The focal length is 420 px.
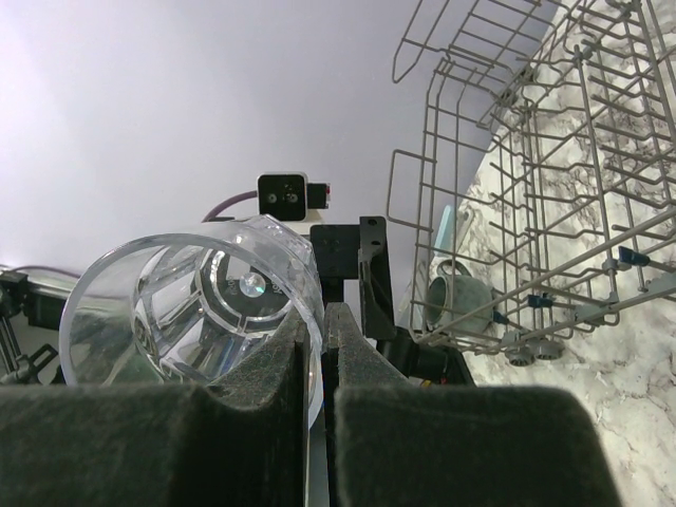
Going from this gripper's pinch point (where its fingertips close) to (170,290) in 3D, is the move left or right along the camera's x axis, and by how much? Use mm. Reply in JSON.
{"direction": "left", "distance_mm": 59}

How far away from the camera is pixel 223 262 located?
0.169m

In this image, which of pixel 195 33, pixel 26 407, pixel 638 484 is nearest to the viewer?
pixel 26 407

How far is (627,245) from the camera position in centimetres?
43.4

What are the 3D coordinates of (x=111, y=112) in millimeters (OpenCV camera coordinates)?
(-431, -270, 777)

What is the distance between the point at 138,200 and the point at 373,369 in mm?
898

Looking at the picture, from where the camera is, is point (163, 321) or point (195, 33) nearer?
point (163, 321)

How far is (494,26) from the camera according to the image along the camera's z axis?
0.705 metres

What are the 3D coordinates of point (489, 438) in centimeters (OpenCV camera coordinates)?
(1.1, 1.4, 3.1)

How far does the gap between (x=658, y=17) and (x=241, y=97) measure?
627 millimetres

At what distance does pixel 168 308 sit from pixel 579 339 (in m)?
0.462

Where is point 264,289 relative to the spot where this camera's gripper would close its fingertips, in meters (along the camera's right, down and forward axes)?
(-0.025, -0.004, 0.027)

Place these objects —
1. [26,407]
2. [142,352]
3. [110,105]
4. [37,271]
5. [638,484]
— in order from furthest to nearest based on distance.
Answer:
[37,271] > [110,105] > [638,484] > [142,352] > [26,407]

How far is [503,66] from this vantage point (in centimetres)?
69.9

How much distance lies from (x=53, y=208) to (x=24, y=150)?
124 mm

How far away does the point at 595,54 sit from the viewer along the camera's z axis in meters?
0.559

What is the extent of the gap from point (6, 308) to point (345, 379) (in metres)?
1.084

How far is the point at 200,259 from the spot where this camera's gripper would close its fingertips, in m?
0.053

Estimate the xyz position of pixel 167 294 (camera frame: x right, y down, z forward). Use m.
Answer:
(-0.067, 0.015, 0.161)

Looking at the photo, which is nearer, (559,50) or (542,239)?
(542,239)

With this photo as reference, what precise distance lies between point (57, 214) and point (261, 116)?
0.491 metres

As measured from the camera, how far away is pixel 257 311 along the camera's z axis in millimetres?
178

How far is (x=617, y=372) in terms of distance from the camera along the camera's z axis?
0.411 meters

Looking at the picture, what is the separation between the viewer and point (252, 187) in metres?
0.859

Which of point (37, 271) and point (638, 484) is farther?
point (37, 271)

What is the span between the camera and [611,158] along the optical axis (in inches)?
19.24

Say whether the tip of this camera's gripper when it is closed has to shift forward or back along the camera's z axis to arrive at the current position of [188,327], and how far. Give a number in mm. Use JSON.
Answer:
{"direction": "forward", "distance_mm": 21}
